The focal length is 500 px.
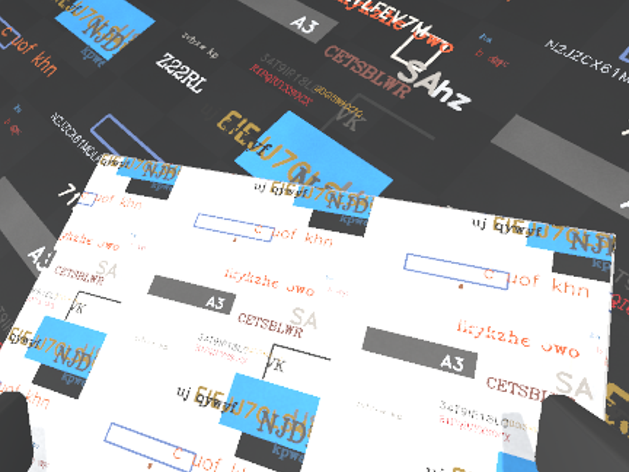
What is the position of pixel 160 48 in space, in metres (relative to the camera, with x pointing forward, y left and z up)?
(0.269, 0.084, 0.102)

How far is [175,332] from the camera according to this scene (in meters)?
0.137

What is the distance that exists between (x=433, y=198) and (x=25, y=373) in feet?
0.507

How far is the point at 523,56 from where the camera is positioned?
0.749 feet

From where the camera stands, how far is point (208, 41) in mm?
266

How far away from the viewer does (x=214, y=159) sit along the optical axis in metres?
0.230

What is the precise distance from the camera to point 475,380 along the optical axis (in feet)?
0.395

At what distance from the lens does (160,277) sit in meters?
0.145

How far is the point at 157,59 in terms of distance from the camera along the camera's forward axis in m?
0.266

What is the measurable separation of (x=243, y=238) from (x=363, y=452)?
66 millimetres

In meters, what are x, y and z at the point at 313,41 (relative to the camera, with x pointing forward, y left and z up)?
(0.253, 0.001, 0.097)

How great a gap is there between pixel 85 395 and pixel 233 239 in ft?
0.193

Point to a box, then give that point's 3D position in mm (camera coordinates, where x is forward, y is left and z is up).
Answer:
(294, 389), at (125, 5, -38)

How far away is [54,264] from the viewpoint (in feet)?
0.501
